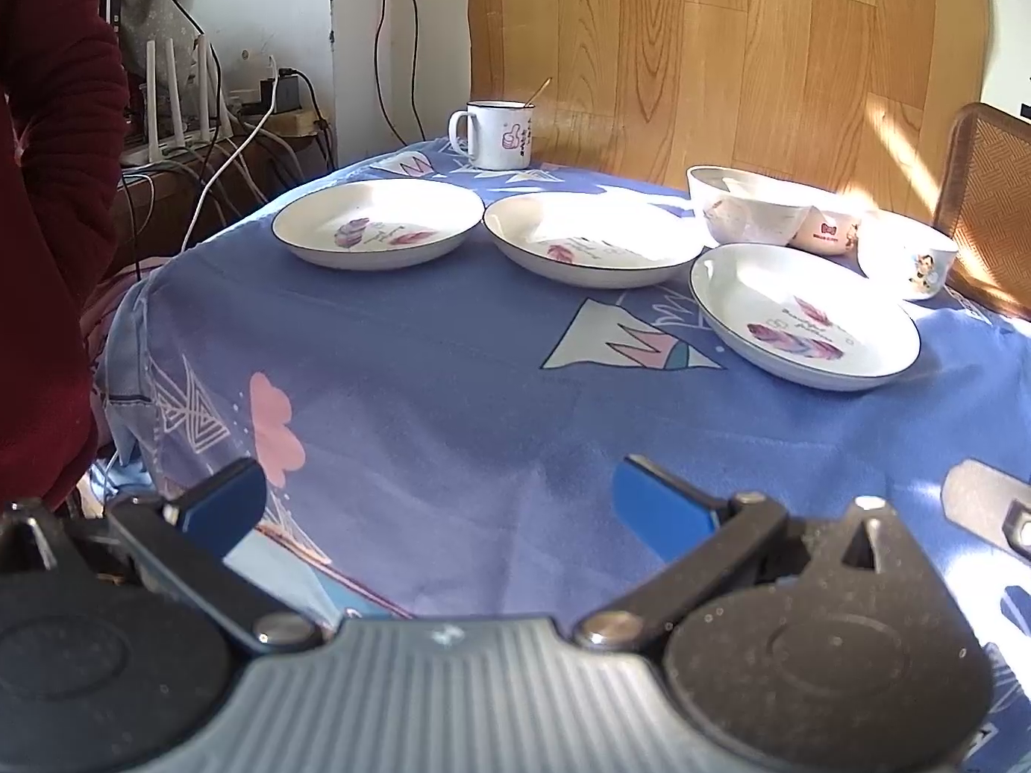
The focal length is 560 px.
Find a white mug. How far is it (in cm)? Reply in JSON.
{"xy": [494, 133], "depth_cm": 70.3}
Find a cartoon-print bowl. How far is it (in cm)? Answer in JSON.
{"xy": [909, 253], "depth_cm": 37.1}
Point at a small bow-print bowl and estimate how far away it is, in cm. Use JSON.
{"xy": [826, 226], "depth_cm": 46.9}
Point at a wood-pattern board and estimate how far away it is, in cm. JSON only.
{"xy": [718, 7], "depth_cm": 59.9}
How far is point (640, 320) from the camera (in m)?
0.364
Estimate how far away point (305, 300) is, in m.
0.396
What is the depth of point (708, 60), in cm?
64.8
